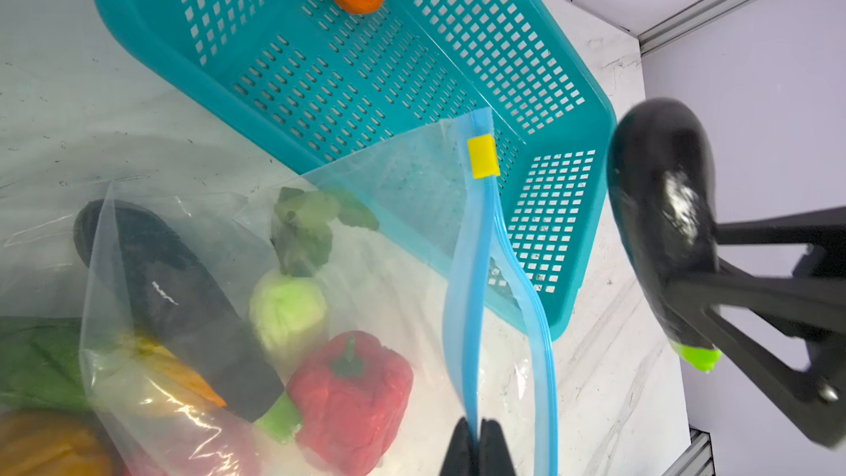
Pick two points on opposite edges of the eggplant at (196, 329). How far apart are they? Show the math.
True size ~ 14.4 cm
Opposite edges: (116, 231), (287, 441)
Apparent size = sqrt((287 - 116)**2 + (441 - 231)**2) = 271 px
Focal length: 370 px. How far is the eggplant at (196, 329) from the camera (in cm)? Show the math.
Distance from the camera = focal length * true size / apparent size = 370 * 14.4 / 271 = 19.7 cm
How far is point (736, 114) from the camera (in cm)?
63.4
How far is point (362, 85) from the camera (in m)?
0.340
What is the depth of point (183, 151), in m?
0.256
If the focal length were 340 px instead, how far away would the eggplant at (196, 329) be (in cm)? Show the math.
Distance from the camera = focal length * true size / apparent size = 340 * 14.4 / 271 = 18.1 cm
